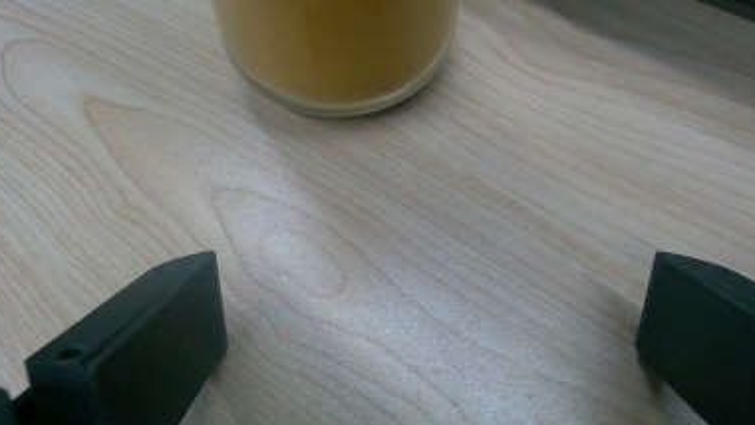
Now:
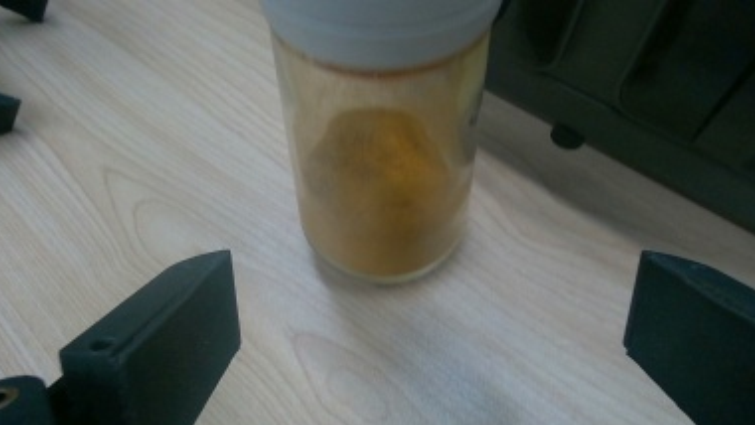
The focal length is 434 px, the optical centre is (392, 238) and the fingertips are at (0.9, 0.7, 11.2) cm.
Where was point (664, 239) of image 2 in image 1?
[723, 65]
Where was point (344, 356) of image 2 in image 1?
[285, 214]
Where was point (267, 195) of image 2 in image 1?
[185, 30]
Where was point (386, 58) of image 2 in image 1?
out of view
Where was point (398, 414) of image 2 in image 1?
[359, 283]
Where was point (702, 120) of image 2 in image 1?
out of view
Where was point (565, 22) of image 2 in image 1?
out of view
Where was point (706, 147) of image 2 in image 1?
out of view
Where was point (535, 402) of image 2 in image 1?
[557, 263]
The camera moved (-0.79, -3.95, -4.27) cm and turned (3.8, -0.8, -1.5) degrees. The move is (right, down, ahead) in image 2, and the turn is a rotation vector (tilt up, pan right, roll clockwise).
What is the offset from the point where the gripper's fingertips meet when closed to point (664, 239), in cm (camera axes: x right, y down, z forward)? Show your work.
Same point in image 1: (723, 65)
Lens distortion: small
Corrected for the turn = (723, 65) rotated by (-3.8, 0.8, 1.5) degrees = (729, 104)
Shift in y = 104 - 239 = -135 px
Pixels from centre = 104 - 238 = -134 px
Depth = (focal length * move down - pixels from centre * move ahead) / shift = (434 * (-3.95) - (-134) * (-4.27)) / (-135) = (-1714.3 - 572.18) / (-135) = -2286.48 / (-135) = 16.9 cm
Right of the camera = (x - centre x) * depth / focal length = (664 - 392) * 16.9 / 434 = 10.6 cm
Down from the camera = (y - centre y) * depth / focal length = (239 - 238) * 16.9 / 434 = 0.0 cm
From the fingertips = (right, down, depth) - fingertips = (10.6, 0.0, 16.9) - (0.9, 0.7, 11.2) = (9.7, -0.7, 5.7) cm
Is that point where the fingertips would close? no
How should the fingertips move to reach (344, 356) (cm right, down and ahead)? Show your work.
Same point in image 1: (285, 214)
Lens distortion: small
Corrected for the turn = (285, 214) rotated by (-3.8, 0.8, 1.5) degrees = (292, 240)
Shift in y = 240 - 356 = -116 px
Pixels from centre = 240 - 238 = 2 px
Depth = (focal length * move down - pixels from centre * move ahead) / shift = (434 * (-3.95) - 2 * (-4.27)) / (-116) = (-1714.3 - (-8.54)) / (-116) = -1705.76 / (-116) = 14.7 cm
Right of the camera = (x - centre x) * depth / focal length = (344 - 392) * 14.7 / 434 = -1.6 cm
Down from the camera = (y - centre y) * depth / focal length = (356 - 238) * 14.7 / 434 = 4.0 cm
From the fingertips = (right, down, depth) - fingertips = (-1.6, 4.0, 14.7) - (0.9, 0.7, 11.2) = (-2.5, 3.3, 3.5) cm
Is that point where the fingertips would close? no
